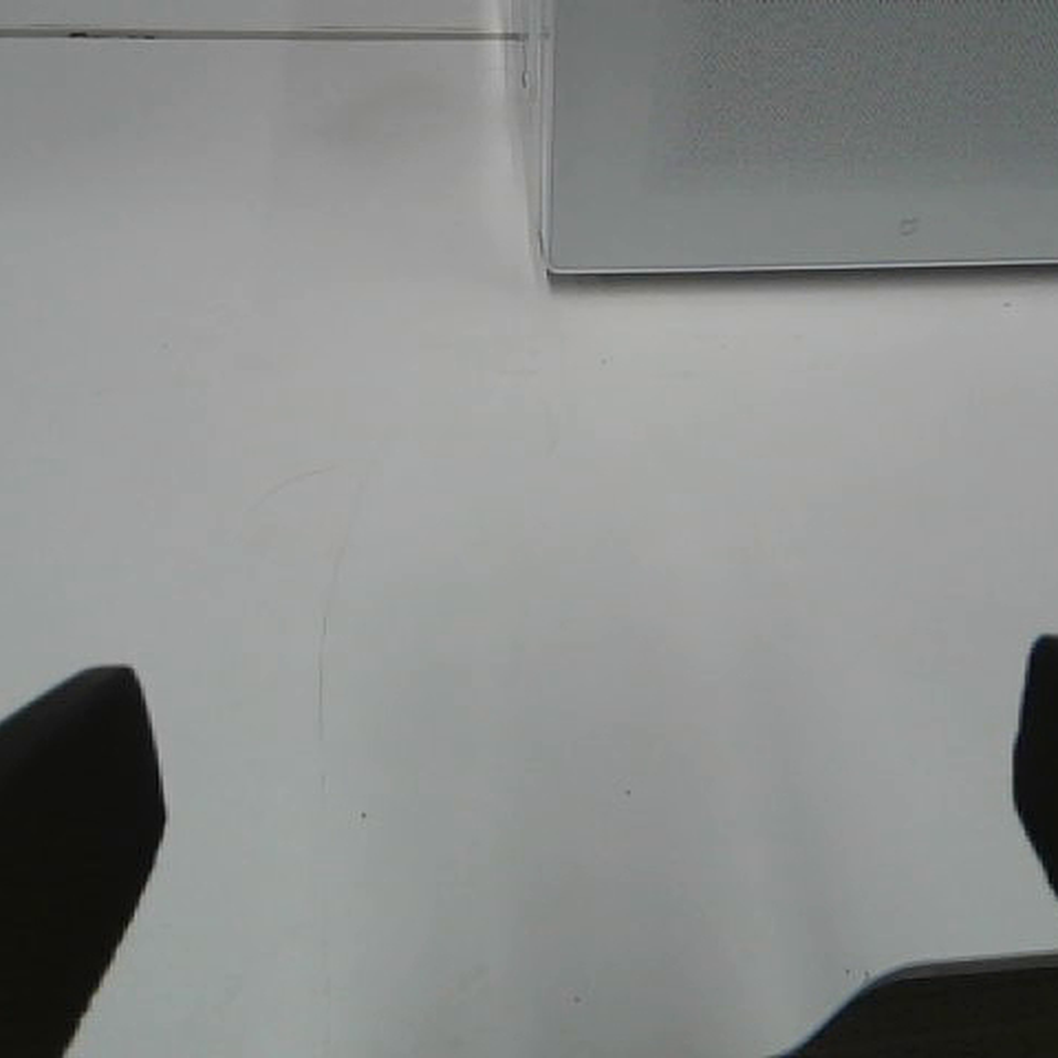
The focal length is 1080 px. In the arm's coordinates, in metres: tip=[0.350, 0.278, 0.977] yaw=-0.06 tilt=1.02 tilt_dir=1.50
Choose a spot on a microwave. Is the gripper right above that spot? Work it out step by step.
Microwave: at (706, 133)
Where the gripper would land: below the picture
Error right in the picture ≈ 0.059 m
Error up in the picture ≈ 0.370 m
Picture right, in the arm's axes = (cos(yaw), sin(yaw)) = (cos(-0.06), sin(-0.06)) = (0.998, -0.060)
Picture up, in the arm's axes = (-sin(yaw), cos(yaw)) = (0.060, 0.998)
Move = error right × picture right + error up × picture up = 0.059 × (0.998, -0.060) + 0.370 × (0.060, 0.998) = (0.081, 0.366) m
Goal = tip + move = (0.350, 0.278) + (0.081, 0.366) = (0.431, 0.644) m
Distance to move = √(0.081² + 0.366²) = 0.375 m
Lined up (within 0.02 m)? 0.375 ≥ 0.02, so no
